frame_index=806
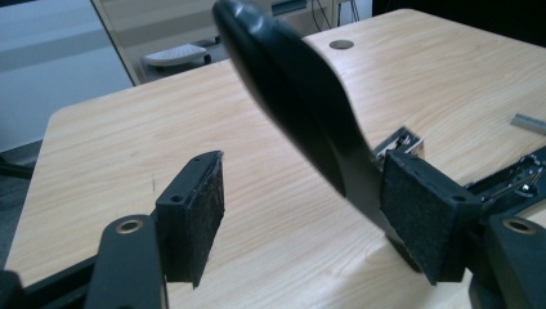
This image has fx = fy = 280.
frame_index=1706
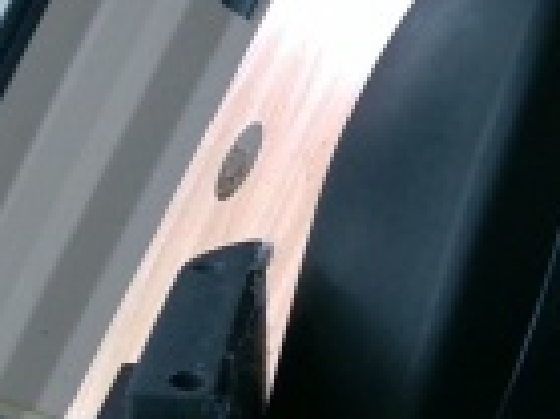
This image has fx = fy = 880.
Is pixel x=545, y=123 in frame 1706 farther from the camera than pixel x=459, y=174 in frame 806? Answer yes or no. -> no
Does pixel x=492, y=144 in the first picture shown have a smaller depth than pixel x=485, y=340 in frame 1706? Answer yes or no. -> no
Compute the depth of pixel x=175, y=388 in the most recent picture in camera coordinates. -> 0.074 m
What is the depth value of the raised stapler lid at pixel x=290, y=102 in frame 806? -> 0.085 m
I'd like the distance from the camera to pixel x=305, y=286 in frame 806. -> 0.231 m
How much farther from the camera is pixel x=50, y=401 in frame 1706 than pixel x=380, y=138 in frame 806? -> 1.202 m
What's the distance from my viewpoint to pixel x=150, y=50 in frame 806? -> 1.397 m
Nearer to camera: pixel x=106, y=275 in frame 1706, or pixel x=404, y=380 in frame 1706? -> pixel x=404, y=380 in frame 1706
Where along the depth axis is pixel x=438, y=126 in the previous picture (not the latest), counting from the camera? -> 0.355 m
